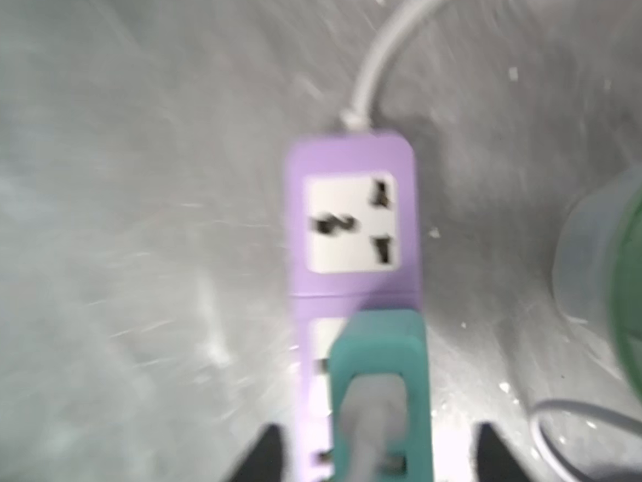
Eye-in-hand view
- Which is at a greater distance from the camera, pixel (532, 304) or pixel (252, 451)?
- pixel (532, 304)
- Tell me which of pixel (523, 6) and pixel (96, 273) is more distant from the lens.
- pixel (96, 273)
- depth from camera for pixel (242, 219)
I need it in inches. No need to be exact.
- 7 inches
